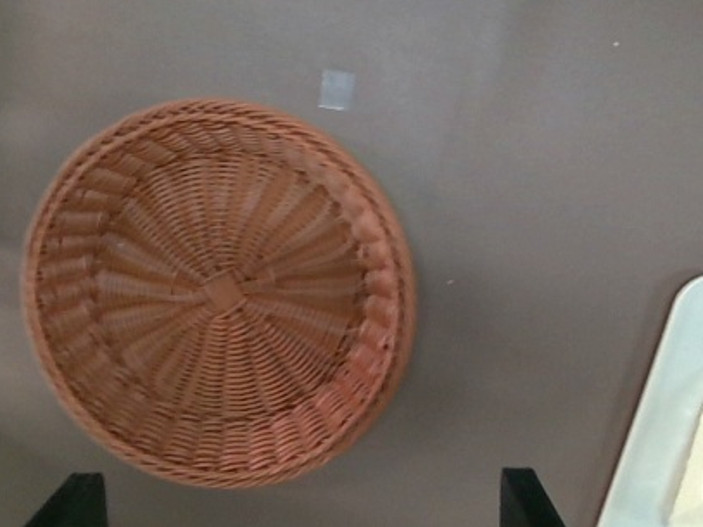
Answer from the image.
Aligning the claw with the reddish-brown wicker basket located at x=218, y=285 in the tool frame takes 3.5 in to the left and 2.0 in down.
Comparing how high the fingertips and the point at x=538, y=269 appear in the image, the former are lower.
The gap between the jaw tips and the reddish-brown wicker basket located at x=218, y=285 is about 15.0 in.
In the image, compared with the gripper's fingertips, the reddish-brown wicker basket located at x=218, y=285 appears higher.
